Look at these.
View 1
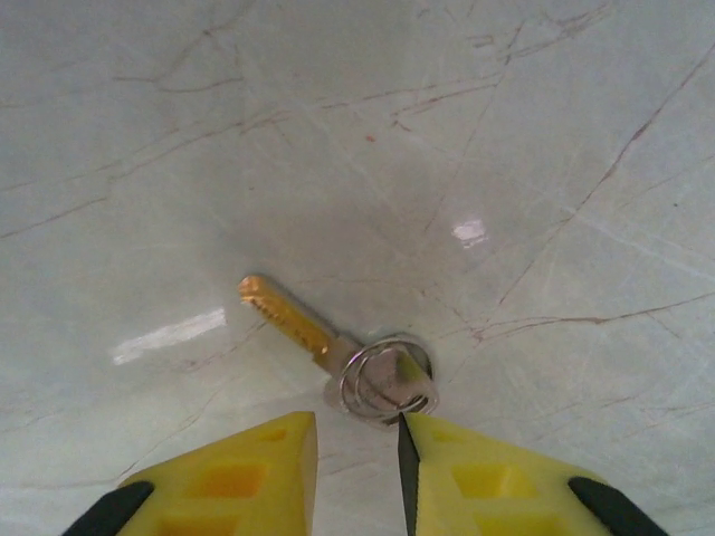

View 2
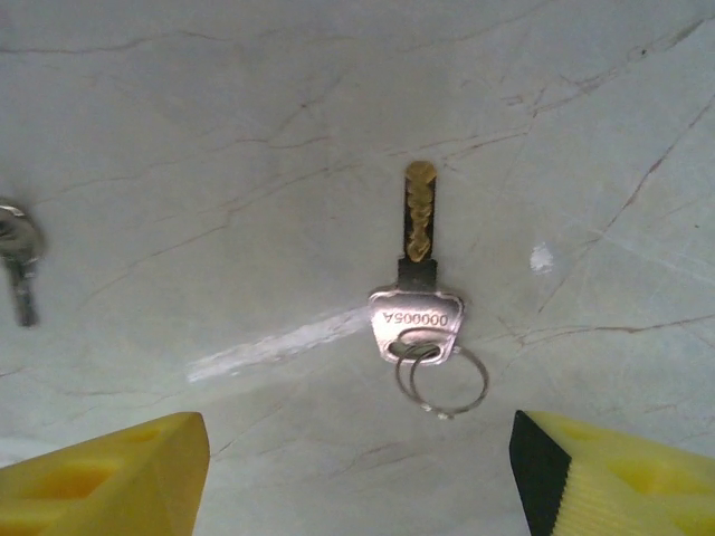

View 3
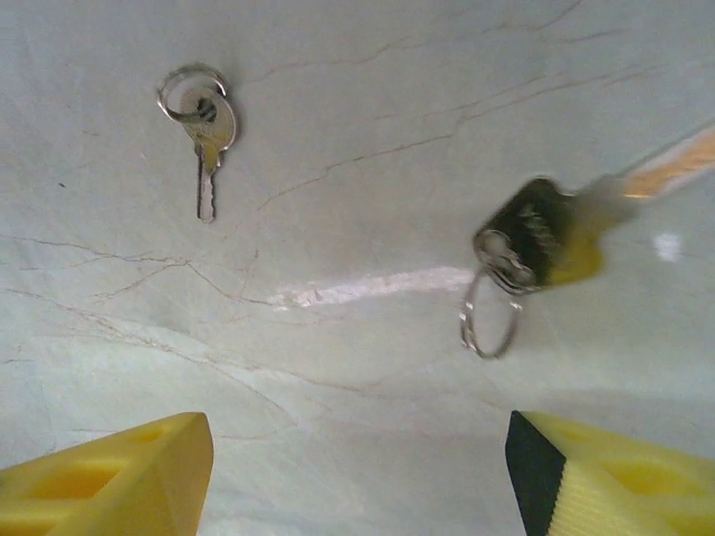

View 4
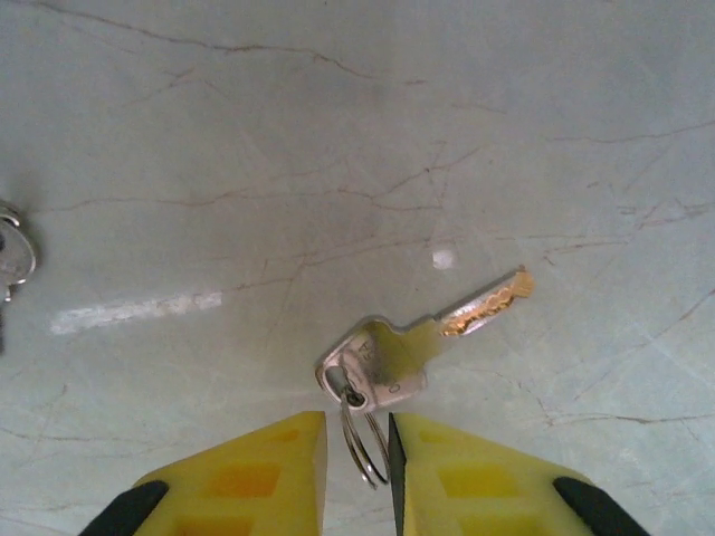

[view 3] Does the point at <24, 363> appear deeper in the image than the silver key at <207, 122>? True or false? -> True
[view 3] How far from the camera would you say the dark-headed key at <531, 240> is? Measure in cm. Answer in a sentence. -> The distance from the camera to the dark-headed key at <531, 240> is 9.4 cm.
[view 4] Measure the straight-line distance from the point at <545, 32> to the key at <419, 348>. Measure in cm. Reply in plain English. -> Straight-line distance, the point at <545, 32> to the key at <419, 348>: 6.7 cm.
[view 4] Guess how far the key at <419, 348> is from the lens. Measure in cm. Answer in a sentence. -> The camera sees the key at <419, 348> at a depth of 10.2 cm.
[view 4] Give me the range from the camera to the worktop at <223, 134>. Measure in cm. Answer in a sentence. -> The z-distance from the camera to the worktop at <223, 134> is 7.7 cm.
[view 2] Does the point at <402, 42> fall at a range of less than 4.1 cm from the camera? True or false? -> False
